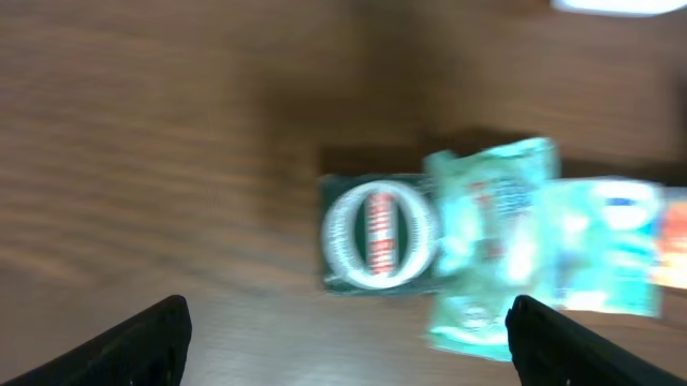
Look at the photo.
distance gripper fingertips→the pale green wipes packet at (x=495, y=263)? (in meters)
0.112 metres
does the gripper's pointing line pass within 0.04 metres of the green pack at (x=380, y=224)
Yes or no?
yes
Determine if the end effector, advanced 0.1 metres along its pointing direction, would still be short of the green pack at (x=380, y=224). Yes or no?
no
